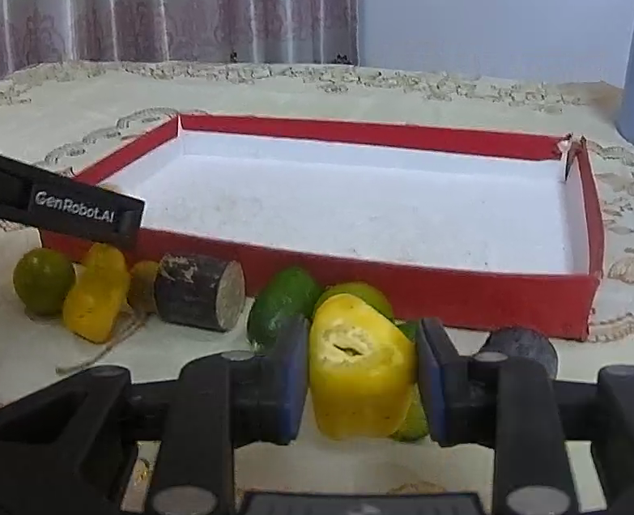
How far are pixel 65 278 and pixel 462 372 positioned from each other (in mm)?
248

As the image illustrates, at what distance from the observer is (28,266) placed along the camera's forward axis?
0.952ft

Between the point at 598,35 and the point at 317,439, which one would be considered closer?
the point at 317,439

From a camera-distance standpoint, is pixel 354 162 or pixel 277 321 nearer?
pixel 277 321

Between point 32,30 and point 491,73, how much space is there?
3.288ft

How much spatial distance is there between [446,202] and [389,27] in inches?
45.87

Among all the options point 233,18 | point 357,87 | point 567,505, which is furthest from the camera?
point 233,18

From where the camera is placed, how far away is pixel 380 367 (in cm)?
12.7

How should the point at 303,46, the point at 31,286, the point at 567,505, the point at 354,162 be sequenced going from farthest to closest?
the point at 303,46, the point at 354,162, the point at 31,286, the point at 567,505

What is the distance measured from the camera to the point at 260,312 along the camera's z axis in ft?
0.87

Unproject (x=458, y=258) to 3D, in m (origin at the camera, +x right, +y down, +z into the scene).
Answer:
(0.080, 0.001, 0.335)

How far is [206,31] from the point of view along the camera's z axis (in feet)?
3.97

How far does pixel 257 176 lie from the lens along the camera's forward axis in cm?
44.3

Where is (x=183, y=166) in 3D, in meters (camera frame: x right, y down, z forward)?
(-0.106, -0.071, 0.468)

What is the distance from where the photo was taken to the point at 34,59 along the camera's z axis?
3.408 ft

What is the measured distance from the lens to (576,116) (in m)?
0.57

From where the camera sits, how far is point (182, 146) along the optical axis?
0.49m

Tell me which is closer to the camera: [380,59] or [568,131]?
[568,131]

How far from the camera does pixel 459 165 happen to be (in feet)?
1.41

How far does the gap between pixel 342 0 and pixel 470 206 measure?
4.058ft

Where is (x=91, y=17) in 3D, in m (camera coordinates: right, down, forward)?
(-0.463, -0.467, 1.085)

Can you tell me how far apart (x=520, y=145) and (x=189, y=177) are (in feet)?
0.81

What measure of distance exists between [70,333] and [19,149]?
0.33 m
